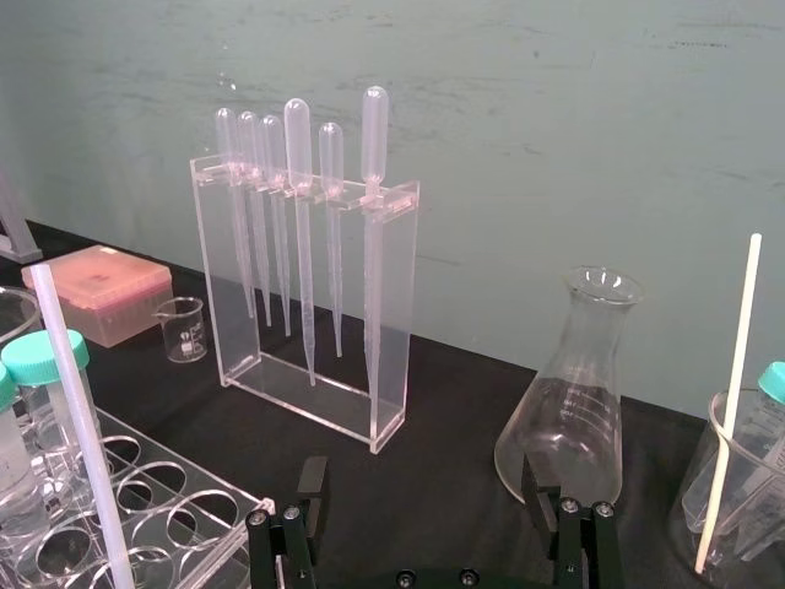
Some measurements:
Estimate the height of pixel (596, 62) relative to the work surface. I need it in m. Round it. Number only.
0.25
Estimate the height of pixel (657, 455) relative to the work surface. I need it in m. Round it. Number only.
0.00
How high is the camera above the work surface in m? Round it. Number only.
0.27
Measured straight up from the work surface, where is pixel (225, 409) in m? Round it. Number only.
0.00
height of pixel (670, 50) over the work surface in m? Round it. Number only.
0.26
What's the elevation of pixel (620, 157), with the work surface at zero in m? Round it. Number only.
0.15
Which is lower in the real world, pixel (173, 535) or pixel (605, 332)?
pixel (173, 535)
